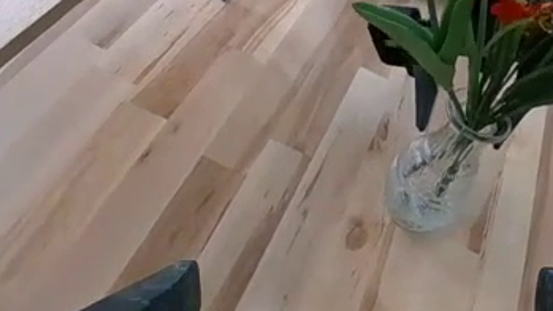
**Say which is more distant from the camera: the spot at pixel (35, 78) or the spot at pixel (279, 46).
[a] the spot at pixel (35, 78) [b] the spot at pixel (279, 46)**
b

**Say which is more distant from the camera: the spot at pixel (30, 275) or the spot at pixel (154, 43).
[a] the spot at pixel (30, 275) [b] the spot at pixel (154, 43)**
b

**Say which is more distant from the camera: the spot at pixel (227, 59) or the spot at pixel (341, 189).
[a] the spot at pixel (341, 189) [b] the spot at pixel (227, 59)**
b

